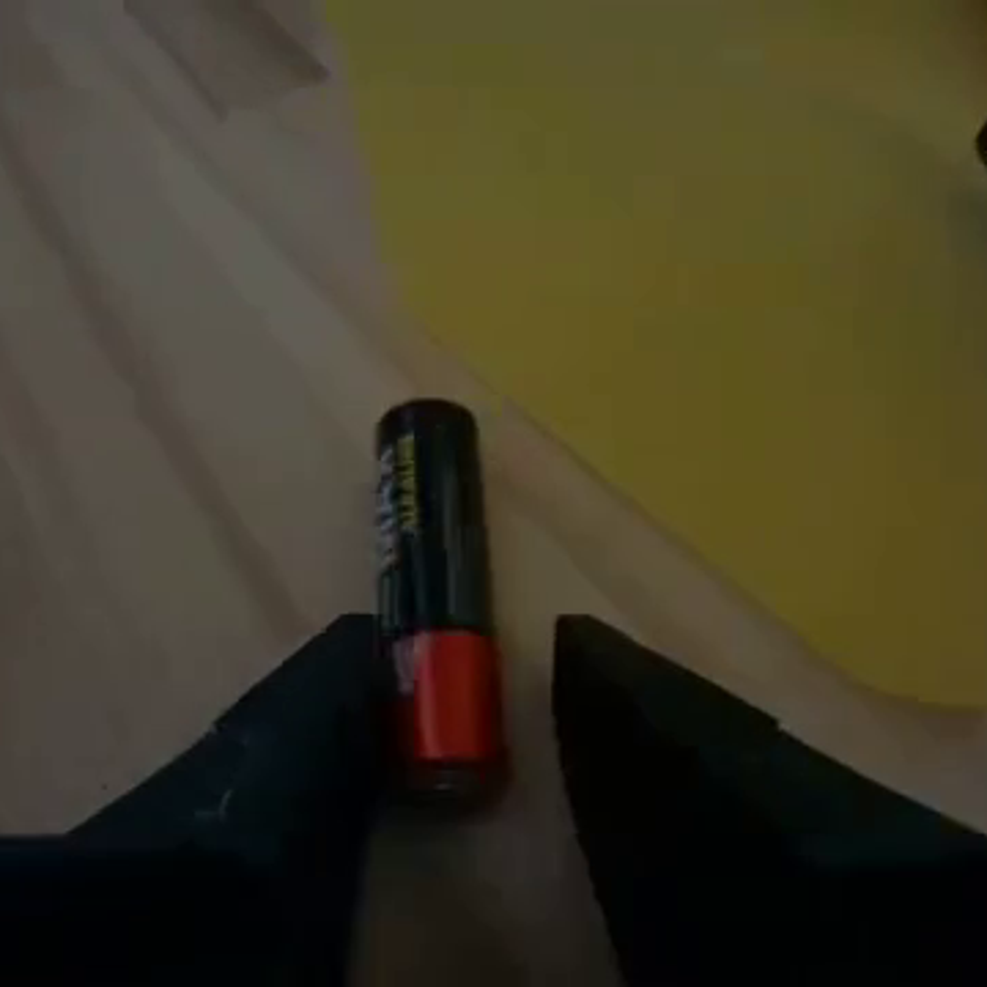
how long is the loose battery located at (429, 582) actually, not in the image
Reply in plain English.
About 5.0 cm.

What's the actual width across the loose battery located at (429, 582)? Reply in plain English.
1.3 cm, roughly.

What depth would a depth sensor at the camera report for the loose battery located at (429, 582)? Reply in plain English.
10.1 cm.

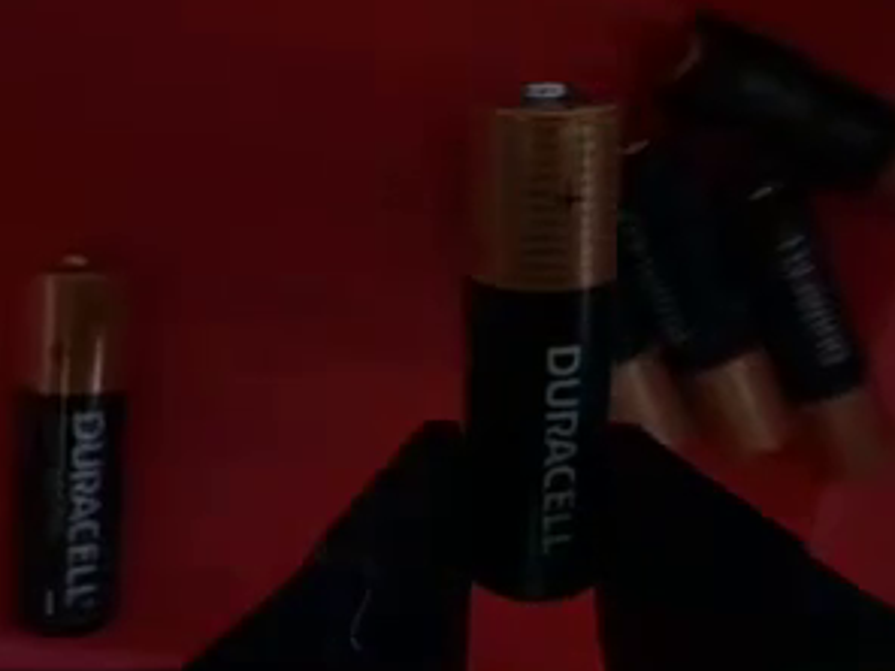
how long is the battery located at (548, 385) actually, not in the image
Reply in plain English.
About 4.9 cm.

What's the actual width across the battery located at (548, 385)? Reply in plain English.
1.4 cm, roughly.

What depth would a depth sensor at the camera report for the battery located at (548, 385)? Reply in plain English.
9.3 cm.

